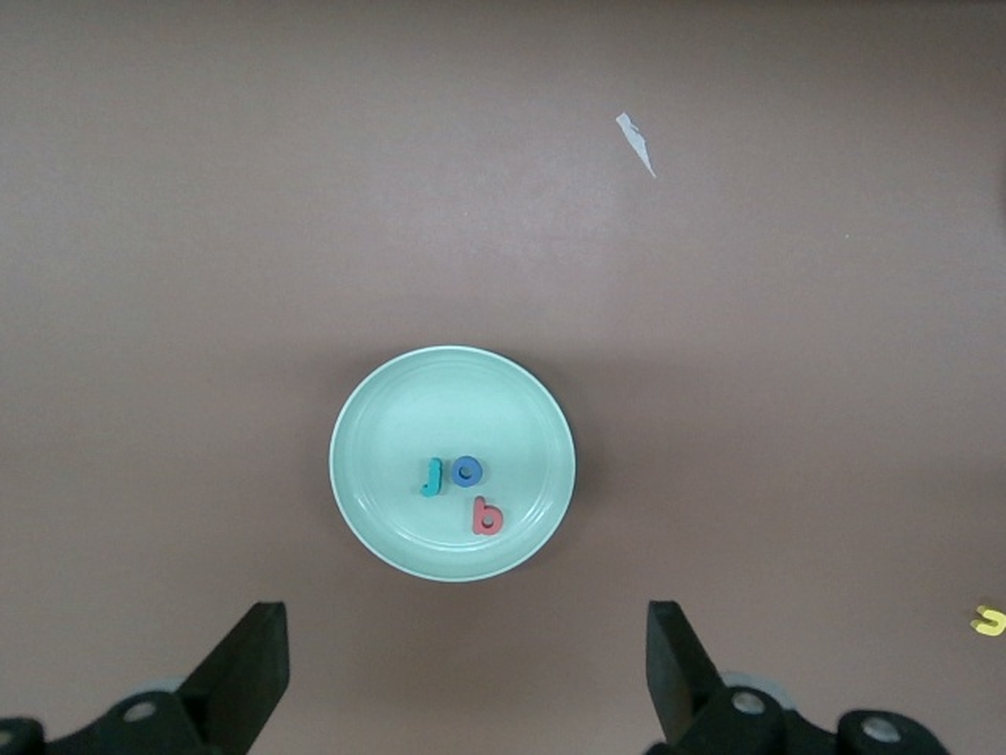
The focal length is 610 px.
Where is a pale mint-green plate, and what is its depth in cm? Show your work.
Pixel: (442, 401)
Edges: (330, 464), (574, 464)
Size in pixels = 574 - 330 = 244 px
Actual size ≈ 19.8 cm
Depth = focal length * actual size / size in pixels = 610 * 19.8 / 244 = 49.5 cm
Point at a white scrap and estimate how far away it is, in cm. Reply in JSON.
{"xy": [634, 137], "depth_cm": 47.1}
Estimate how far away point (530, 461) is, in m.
0.510
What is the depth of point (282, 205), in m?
0.483
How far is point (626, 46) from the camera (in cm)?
46.1
